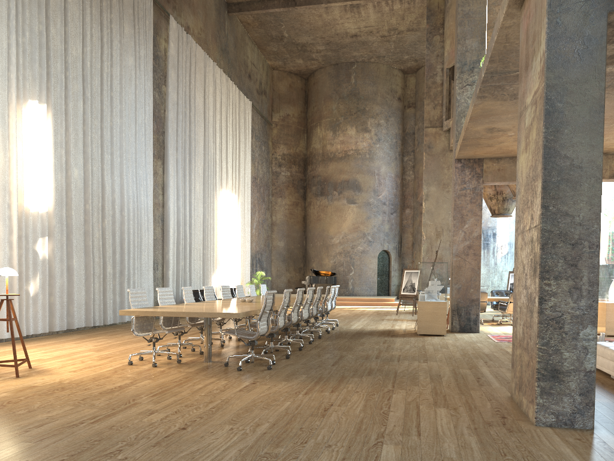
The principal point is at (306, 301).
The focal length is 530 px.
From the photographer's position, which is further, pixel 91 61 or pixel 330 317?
pixel 330 317

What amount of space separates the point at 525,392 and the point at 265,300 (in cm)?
331

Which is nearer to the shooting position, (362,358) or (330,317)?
(362,358)

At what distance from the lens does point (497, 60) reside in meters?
6.40

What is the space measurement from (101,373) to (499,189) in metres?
17.3

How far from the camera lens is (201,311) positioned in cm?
651

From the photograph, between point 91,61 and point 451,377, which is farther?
point 91,61

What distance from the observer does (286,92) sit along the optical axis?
26.6 m

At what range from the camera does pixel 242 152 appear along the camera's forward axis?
846 inches

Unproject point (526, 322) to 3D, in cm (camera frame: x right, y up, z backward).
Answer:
(196, -18, -470)

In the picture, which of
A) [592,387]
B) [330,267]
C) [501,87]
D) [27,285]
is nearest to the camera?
[592,387]

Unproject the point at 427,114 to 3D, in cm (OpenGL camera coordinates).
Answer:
(423, 657, -1855)

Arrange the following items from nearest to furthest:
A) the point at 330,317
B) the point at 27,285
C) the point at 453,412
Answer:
the point at 453,412, the point at 27,285, the point at 330,317

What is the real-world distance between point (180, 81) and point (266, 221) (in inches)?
412

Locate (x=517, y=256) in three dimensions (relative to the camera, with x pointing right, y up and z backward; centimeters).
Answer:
(206, 45, -514)

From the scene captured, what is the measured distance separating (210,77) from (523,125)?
1538 cm

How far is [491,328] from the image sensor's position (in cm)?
1303

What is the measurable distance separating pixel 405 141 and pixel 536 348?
24.3 m

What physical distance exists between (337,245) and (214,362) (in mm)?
19060

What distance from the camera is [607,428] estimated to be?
425 centimetres

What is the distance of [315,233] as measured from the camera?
26682 mm

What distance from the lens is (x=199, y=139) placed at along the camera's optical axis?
17285 mm

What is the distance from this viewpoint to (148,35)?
1390cm
